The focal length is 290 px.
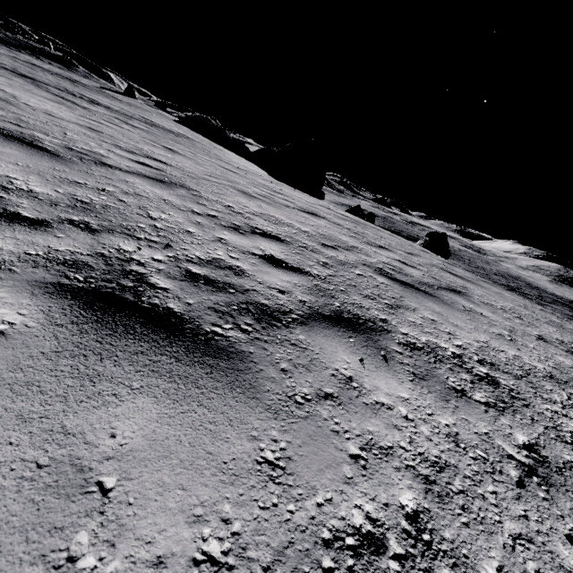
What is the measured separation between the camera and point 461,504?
52.2 inches

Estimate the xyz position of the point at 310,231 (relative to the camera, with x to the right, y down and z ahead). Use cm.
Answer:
(48, -110, 574)

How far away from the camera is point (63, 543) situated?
76 centimetres

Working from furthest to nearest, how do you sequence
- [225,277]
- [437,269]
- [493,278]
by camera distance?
[493,278] > [437,269] > [225,277]

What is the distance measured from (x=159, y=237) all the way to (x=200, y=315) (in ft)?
4.23

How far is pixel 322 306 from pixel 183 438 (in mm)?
1819

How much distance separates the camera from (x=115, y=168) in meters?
4.51

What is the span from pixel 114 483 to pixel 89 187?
3.44m

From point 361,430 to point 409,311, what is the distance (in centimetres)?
239

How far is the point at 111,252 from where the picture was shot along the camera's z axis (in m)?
2.18

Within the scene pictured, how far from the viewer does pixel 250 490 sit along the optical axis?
1047mm

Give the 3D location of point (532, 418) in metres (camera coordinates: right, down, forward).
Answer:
(1.95, 1.05, 2.28)

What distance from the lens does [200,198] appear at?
15.9 ft

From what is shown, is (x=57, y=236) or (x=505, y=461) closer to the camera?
(x=505, y=461)

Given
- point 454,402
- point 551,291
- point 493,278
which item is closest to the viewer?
point 454,402

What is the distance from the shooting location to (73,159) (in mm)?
4102

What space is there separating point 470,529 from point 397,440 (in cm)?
43

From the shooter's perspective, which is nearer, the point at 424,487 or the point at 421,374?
the point at 424,487

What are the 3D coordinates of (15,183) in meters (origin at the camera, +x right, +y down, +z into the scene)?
(-2.50, -0.94, 2.64)

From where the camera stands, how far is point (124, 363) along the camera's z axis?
1.33 metres

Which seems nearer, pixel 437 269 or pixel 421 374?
pixel 421 374

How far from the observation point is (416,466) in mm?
1433

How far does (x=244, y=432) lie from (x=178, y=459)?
0.96 ft
